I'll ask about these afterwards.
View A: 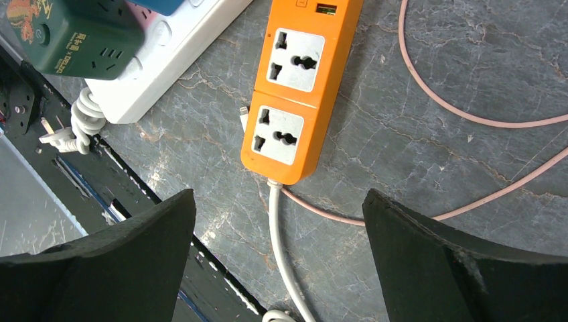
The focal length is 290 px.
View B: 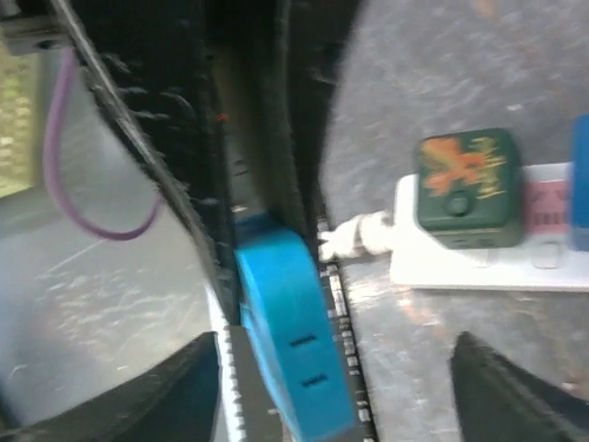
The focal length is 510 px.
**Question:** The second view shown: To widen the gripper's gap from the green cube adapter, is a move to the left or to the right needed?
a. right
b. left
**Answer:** b

